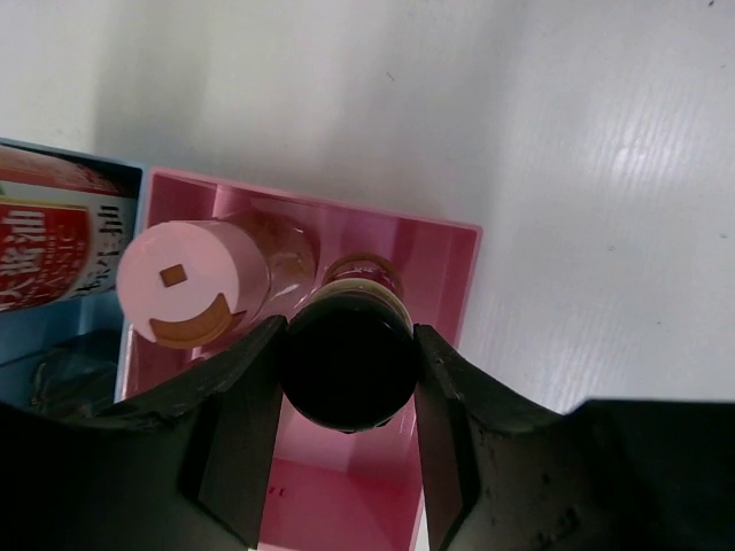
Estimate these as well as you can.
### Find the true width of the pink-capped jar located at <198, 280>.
about 4.3 cm

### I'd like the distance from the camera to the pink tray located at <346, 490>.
about 26.1 cm

